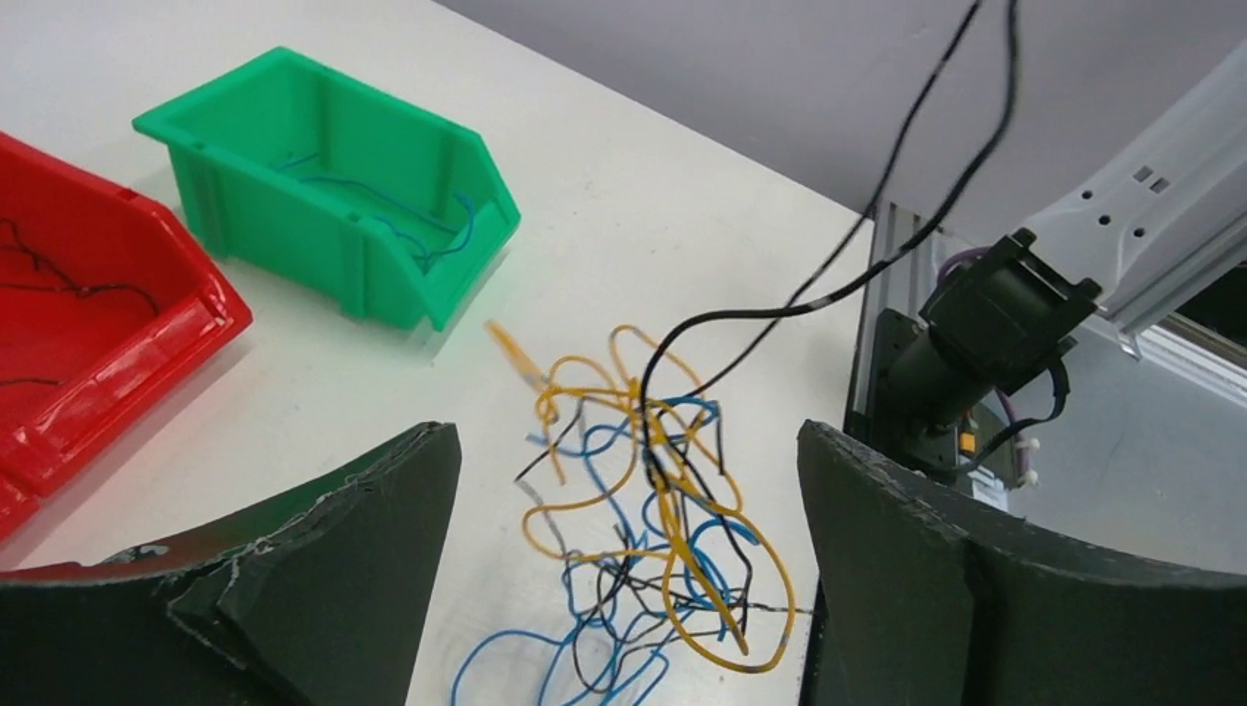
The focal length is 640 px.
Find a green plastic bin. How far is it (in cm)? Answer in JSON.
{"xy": [391, 246], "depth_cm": 33.3}
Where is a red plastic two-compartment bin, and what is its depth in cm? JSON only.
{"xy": [122, 308], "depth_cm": 33.7}
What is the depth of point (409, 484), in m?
0.117
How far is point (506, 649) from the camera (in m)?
0.294
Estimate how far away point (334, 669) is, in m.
0.089
